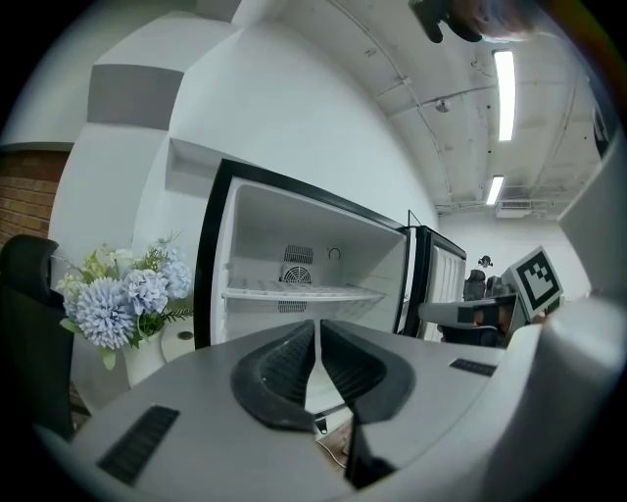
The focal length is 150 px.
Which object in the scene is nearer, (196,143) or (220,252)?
(220,252)

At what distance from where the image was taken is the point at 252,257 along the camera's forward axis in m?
0.353

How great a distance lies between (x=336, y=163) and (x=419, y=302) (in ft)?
2.861

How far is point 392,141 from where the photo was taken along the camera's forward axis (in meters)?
1.431

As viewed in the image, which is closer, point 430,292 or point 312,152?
point 430,292

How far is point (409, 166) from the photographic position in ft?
5.772

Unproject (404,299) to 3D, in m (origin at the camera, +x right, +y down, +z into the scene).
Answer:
(0.222, 0.124, 0.323)

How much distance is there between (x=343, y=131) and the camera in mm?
881

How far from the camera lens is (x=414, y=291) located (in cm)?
28.3

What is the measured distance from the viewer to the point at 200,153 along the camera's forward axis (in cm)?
42.9

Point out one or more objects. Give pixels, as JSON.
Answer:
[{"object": "white shelf", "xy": [293, 291]}]

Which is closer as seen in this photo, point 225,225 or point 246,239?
point 225,225

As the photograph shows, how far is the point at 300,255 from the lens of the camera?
412 millimetres

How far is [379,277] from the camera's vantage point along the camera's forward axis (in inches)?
14.20

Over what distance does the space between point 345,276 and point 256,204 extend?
1.185ft

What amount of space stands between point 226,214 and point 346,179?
35.75 inches

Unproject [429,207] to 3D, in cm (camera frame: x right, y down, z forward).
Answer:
(232.5, -85.2, 248.0)

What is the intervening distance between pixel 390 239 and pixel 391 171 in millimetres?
1446
